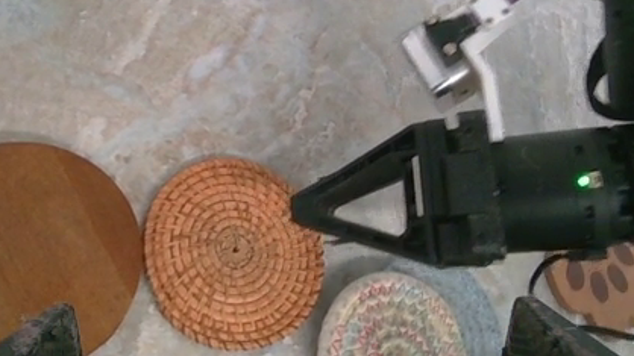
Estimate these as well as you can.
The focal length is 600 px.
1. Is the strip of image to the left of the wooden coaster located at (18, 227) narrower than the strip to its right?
yes
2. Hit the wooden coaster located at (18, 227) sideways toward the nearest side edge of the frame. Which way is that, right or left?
left
